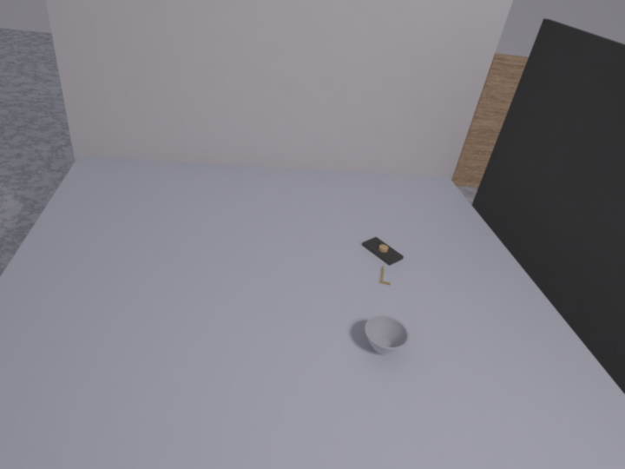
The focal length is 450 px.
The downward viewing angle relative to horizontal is 34 deg.
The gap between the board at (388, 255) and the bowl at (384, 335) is 22 cm.
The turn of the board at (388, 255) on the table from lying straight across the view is 50 deg.
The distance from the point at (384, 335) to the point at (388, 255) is 26 cm.
